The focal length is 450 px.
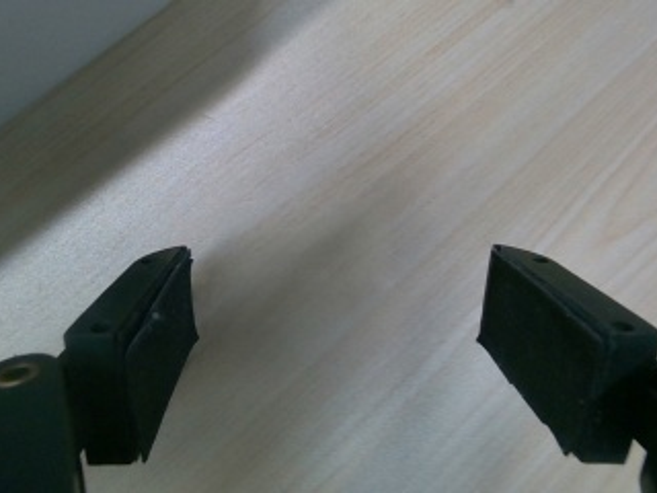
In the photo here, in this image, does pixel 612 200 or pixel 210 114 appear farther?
pixel 612 200

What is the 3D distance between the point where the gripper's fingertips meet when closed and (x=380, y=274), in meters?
0.022

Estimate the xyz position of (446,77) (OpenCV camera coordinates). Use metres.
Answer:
(0.035, -0.051, 0.137)

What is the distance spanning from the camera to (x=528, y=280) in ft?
0.281

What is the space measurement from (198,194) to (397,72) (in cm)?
6.8

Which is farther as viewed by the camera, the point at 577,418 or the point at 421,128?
the point at 421,128

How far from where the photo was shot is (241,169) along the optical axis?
0.121 metres

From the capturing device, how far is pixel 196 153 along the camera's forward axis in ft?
0.387

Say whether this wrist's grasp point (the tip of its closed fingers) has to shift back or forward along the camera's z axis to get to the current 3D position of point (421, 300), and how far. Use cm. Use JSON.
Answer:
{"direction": "forward", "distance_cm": 2.1}

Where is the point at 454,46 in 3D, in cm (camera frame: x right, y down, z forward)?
(3.8, -6.1, 13.8)

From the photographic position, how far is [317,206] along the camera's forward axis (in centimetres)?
12.6

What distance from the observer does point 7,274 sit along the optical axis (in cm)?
10.6

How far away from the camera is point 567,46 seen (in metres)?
0.148

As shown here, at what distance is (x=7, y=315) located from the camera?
0.106 metres

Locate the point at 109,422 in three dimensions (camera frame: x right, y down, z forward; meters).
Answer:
(-0.033, 0.027, 0.065)

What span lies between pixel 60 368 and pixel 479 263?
0.115m

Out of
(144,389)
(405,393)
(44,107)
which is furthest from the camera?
(405,393)

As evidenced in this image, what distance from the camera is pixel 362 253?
12.9 cm

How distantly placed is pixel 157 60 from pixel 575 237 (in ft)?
0.451

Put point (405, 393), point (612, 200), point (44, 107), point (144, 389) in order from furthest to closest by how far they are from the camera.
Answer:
point (612, 200) > point (405, 393) > point (44, 107) > point (144, 389)

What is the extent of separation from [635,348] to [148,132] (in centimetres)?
11.3

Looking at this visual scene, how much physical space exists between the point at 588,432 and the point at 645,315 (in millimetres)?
105

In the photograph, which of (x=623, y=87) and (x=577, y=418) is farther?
(x=623, y=87)

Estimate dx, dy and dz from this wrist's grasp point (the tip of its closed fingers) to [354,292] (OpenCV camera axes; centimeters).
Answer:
(0.5, 0.7, 1.6)

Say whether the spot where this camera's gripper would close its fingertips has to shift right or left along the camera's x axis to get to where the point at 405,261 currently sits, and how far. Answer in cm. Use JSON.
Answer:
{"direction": "right", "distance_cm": 2.1}

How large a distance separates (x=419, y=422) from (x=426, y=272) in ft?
0.145

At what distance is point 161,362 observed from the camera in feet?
0.253
